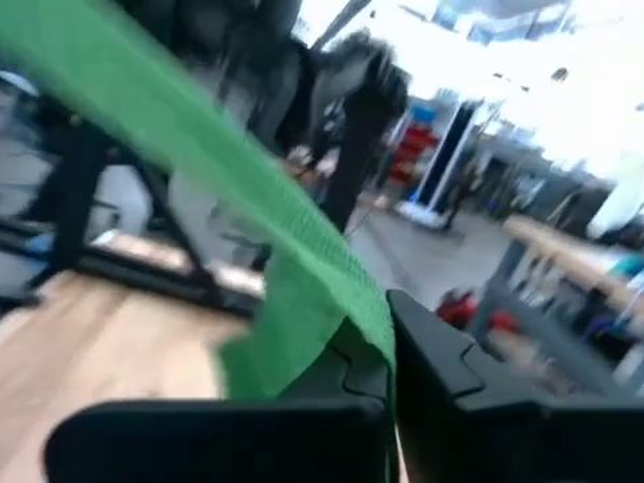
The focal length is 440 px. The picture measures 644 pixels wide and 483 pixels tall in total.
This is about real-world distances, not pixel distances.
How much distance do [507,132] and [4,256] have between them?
508.0 centimetres

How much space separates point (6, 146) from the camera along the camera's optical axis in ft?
10.426

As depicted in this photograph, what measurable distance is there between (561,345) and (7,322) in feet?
5.563

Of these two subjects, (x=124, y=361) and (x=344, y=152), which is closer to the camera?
(x=124, y=361)

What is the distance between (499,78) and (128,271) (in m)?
4.961

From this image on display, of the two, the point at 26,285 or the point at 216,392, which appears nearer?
the point at 216,392

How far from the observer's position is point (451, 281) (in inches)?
167.85

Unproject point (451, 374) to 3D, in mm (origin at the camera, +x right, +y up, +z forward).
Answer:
(19, -20, 63)

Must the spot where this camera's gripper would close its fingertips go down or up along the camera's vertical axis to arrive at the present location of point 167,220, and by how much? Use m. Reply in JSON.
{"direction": "up", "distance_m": 0.048}

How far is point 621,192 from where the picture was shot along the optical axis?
3936mm

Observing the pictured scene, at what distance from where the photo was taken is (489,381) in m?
0.061

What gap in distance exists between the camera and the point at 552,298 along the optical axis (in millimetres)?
2012

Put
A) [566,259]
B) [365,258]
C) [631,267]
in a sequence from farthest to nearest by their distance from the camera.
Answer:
[365,258] → [566,259] → [631,267]

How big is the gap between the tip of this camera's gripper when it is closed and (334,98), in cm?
33.7

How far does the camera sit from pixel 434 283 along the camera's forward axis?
401.9 centimetres

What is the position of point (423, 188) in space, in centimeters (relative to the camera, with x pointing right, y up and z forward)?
(80.9, 42.2, 343.5)

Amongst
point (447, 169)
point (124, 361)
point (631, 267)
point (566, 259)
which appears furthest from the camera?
point (447, 169)

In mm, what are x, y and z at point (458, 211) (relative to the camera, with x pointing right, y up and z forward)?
(1674, 371, 5272)

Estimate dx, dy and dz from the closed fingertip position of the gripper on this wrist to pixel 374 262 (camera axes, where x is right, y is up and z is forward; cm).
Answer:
(47.0, -17.0, 382.9)

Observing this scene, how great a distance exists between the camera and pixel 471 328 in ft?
7.231

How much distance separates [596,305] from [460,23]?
3.801 m

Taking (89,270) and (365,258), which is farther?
(365,258)

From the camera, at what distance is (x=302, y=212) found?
9.2 cm

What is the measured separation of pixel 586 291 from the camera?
78.28 inches

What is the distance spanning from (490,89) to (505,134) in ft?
1.756

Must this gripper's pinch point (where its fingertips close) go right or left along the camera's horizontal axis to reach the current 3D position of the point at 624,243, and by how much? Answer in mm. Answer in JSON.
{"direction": "right", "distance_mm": 2583}

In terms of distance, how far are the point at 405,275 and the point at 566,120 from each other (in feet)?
8.415
